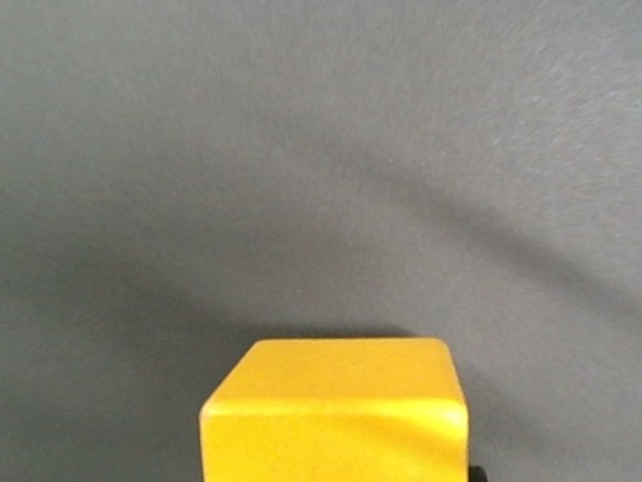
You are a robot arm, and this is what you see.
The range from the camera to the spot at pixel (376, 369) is 14.0 cm.
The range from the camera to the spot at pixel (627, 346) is 17.4 cm.
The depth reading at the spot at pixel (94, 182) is 18.6 cm.
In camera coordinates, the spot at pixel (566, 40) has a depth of 17.0 cm.
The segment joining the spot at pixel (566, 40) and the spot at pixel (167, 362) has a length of 14.2 cm.
